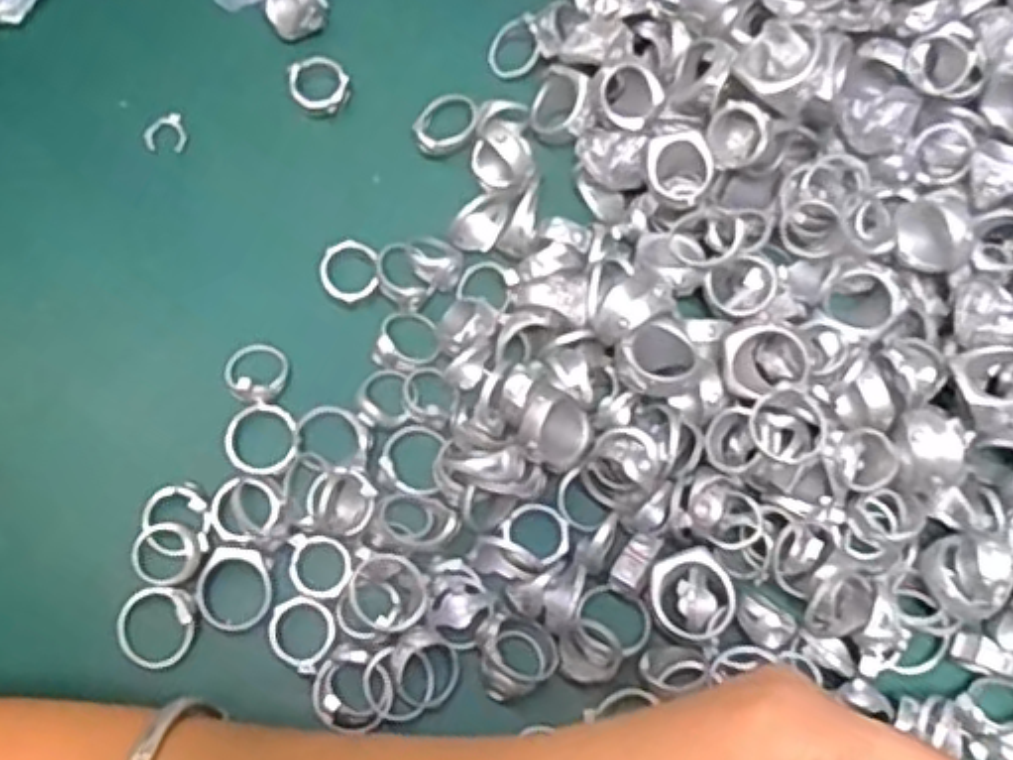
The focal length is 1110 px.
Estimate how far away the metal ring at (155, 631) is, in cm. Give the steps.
Edges: (155, 585), (156, 673)
True span ≈ 2.8 cm
Span in the image = sqrt((156 - 155)^2 + (673 - 585)^2) = 88 px
Distance = focal length * true span / span in the image = 1110 * 2.8 / 88 = 35.3 cm
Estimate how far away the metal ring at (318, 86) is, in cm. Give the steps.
Edges: (287, 86), (351, 86)
True span ≈ 2.4 cm
Span in the image = 351 - 287 = 64 px
Distance = focal length * true span / span in the image = 1110 * 2.4 / 64 = 41.6 cm
